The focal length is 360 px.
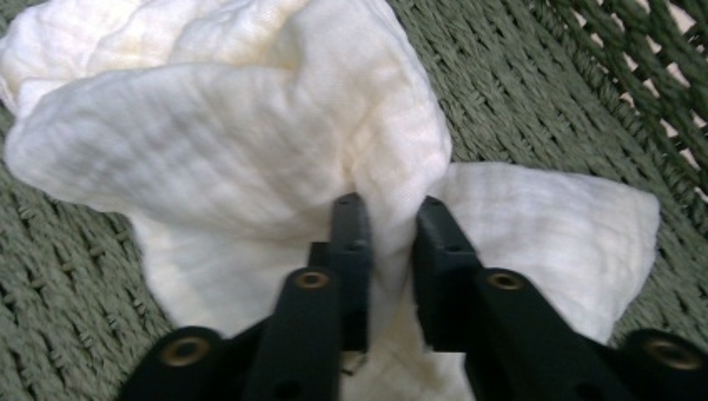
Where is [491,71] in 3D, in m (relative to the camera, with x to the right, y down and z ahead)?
(0.053, -0.049, 0.137)

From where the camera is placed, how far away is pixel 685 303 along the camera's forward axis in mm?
125

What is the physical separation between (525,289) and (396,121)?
5.2 centimetres

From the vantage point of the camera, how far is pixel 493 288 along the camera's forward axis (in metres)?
0.069

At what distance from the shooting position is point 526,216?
103 millimetres

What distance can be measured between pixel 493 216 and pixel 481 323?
46 mm

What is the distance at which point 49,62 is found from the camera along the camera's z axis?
113 mm

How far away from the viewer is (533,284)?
2.71 inches

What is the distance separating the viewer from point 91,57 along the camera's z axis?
11.4 cm

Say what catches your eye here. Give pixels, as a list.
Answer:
- white cloth [226,142]

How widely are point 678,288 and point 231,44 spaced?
17.0cm

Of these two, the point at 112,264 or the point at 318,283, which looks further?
the point at 112,264

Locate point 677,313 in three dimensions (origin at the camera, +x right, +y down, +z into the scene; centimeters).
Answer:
(11.2, 3.9, 12.4)

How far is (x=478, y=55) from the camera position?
13.7 cm

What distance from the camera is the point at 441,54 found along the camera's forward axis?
0.451ft

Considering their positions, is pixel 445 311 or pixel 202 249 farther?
pixel 202 249

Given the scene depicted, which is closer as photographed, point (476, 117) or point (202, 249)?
point (202, 249)

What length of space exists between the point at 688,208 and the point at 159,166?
0.575ft
